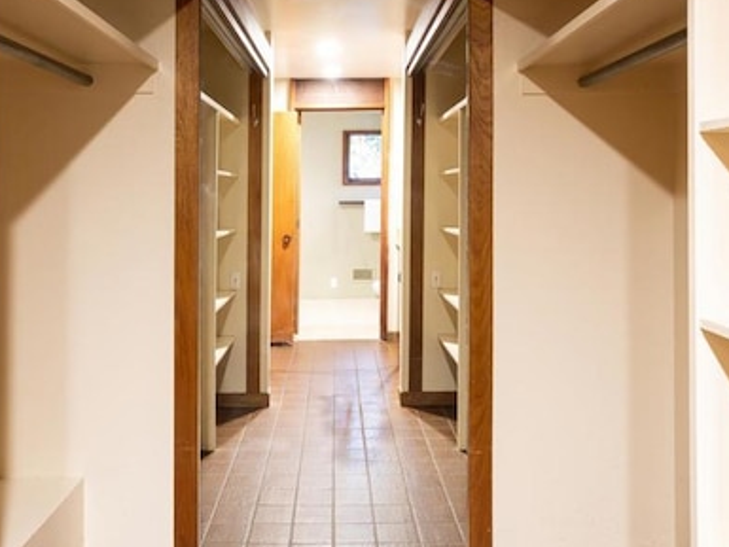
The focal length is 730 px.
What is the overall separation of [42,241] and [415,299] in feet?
4.89

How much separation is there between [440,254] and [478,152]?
62 cm

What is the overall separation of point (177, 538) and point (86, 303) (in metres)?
0.83

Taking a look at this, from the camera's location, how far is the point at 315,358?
367 cm

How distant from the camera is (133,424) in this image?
2.39 m

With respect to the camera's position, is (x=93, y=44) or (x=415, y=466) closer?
(x=93, y=44)

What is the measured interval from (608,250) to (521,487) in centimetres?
84

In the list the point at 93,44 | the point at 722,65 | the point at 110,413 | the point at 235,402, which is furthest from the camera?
the point at 235,402

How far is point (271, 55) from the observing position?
294 centimetres

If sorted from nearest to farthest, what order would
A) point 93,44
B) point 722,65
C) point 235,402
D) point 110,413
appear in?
point 722,65
point 93,44
point 110,413
point 235,402

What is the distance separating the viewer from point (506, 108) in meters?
2.39

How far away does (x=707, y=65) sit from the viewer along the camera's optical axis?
3.92 feet

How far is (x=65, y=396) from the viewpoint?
7.82 feet

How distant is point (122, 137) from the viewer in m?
2.35

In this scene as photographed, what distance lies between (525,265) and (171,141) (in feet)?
4.06

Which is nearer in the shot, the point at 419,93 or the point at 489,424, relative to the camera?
the point at 489,424

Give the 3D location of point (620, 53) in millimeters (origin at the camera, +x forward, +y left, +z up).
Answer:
(2183, -766, 660)

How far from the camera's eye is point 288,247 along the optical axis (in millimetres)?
3437

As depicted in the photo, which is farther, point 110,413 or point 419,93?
point 419,93

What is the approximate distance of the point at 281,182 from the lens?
10.6 feet

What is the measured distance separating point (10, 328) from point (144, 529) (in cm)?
80

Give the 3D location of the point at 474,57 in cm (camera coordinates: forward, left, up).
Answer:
(238, -36, 71)

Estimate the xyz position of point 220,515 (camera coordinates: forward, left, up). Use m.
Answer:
(2.56, 0.51, -0.85)
